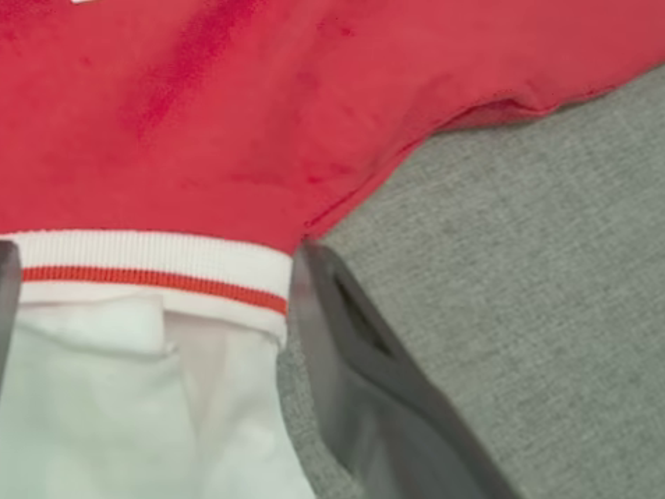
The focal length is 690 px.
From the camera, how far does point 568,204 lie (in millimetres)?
204

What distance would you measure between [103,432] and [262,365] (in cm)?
3.6

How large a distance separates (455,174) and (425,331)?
4.4 centimetres

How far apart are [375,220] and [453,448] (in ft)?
0.346

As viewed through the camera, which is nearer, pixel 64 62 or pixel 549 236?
pixel 64 62

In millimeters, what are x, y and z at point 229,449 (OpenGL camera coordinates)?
(-20, -40, -138)

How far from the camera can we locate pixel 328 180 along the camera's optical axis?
0.173 meters

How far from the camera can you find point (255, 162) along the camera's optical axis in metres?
0.160

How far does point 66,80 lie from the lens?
15.0 cm

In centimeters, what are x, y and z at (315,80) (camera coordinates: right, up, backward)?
(-0.4, 4.4, -18.0)

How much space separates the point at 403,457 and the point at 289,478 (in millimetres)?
72

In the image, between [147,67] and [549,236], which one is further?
[549,236]

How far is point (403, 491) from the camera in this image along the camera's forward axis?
2.94 inches

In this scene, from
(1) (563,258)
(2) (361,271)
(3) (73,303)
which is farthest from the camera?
(1) (563,258)

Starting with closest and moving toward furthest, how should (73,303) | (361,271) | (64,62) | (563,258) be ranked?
(73,303), (64,62), (361,271), (563,258)

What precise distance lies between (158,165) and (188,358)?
44 millimetres

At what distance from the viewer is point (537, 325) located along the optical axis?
18.9 centimetres

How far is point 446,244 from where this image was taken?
18.5 centimetres

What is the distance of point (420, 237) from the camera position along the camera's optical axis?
7.19 inches

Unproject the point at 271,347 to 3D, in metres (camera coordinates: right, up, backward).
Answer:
(-0.013, -0.020, -0.143)

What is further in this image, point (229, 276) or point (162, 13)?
point (162, 13)

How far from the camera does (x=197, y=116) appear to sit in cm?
16.0

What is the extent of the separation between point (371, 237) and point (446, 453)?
0.104m
